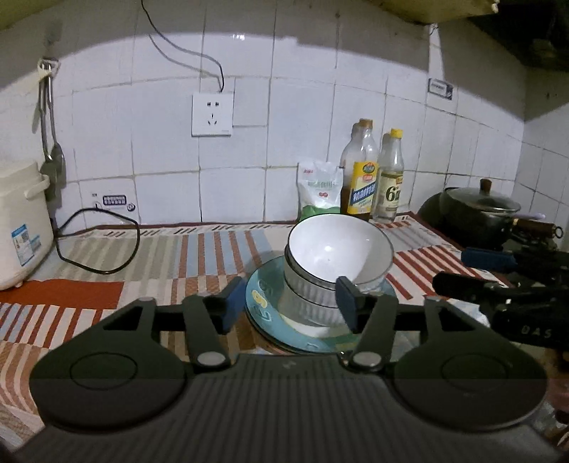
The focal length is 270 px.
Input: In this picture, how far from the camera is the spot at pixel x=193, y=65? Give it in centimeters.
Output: 45.4
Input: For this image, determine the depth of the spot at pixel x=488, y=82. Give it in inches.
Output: 26.3
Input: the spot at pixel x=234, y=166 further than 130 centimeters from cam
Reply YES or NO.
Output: NO.
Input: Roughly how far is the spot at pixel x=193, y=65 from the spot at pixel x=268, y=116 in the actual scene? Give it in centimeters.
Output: 20.1
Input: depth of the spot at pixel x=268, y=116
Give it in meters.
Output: 0.547
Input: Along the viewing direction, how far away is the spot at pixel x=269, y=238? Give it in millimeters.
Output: 556
